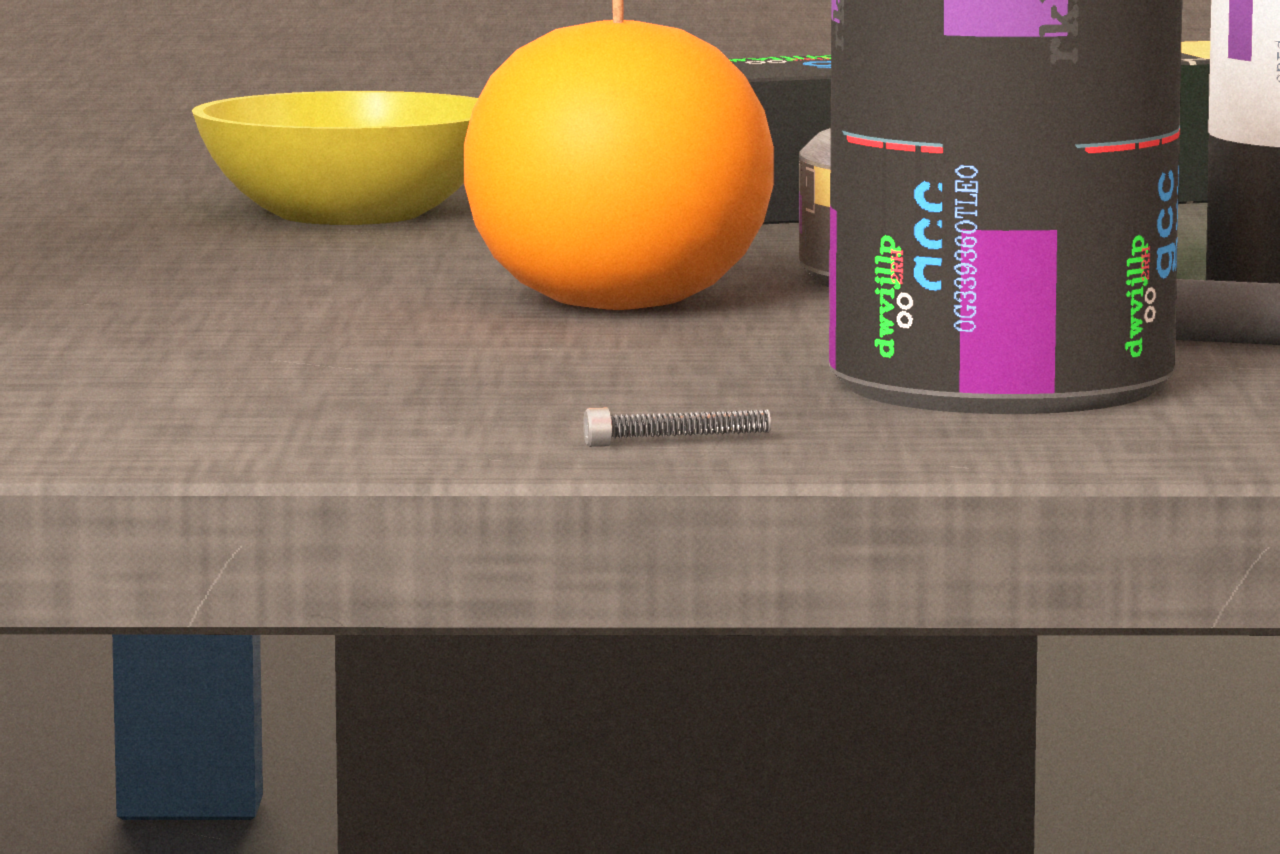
**I'd like the distance from the camera to the bolt at (670, 424). (Unit: millimeters) Return JSON.**
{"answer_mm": 931}

**Estimate the distance from the camera to the spot at pixel (1181, 260). (Unit: millimeters) Return JSON.**
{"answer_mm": 1171}

**i need the depth for the bowl at (340, 157)
(Unit: millimeters) Return JSON.**
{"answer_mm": 1210}

**Compute the norm of the vector from the bowl at (340, 157) to the bolt at (670, 424). (Unit: millimeters) Return JSON.**
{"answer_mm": 299}

